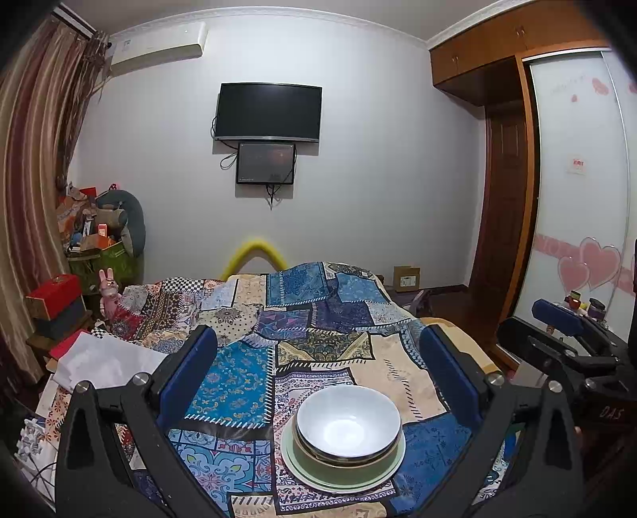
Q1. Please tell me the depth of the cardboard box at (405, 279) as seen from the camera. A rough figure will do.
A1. About 1.8 metres from the camera.

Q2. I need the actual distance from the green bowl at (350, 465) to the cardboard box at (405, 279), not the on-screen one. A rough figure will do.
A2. Close to 1.7 metres.

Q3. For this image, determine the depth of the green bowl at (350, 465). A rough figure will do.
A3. The camera is 0.2 metres from the green bowl at (350, 465).

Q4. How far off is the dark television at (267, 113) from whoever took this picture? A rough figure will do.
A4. Around 1.4 metres.

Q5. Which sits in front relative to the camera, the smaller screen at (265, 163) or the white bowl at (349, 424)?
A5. The nearer one is the white bowl.

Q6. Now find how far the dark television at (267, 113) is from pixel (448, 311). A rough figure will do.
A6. About 2.2 metres.

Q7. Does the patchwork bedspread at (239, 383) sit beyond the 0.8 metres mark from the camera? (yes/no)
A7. No

